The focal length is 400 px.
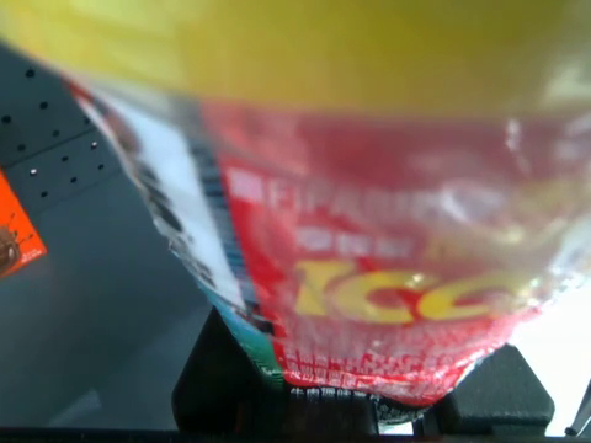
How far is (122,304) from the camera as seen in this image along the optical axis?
0.30 m

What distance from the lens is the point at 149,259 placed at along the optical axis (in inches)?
12.88

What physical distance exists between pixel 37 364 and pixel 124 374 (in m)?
0.06

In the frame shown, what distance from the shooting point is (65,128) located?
0.987ft

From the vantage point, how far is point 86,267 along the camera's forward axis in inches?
12.16

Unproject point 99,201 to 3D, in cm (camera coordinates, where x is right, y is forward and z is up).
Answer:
(-16.8, 34.5, 1.7)

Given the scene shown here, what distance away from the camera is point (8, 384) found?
251 millimetres

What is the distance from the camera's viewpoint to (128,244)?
0.33 metres

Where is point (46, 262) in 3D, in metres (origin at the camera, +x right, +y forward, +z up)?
(-0.188, 0.303, -0.031)

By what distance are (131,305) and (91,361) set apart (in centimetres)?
4.6

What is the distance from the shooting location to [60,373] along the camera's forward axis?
10.33 inches

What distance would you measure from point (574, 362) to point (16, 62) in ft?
2.17

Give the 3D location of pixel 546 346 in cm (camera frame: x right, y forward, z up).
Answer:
(34.4, 53.4, -17.1)

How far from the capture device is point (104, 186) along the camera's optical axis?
355 mm

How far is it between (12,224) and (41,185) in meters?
0.05

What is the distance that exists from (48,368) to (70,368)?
0.043 feet

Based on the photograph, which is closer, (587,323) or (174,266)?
(174,266)

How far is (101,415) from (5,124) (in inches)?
7.84

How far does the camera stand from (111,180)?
1.180 ft

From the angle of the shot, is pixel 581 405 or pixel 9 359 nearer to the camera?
pixel 9 359
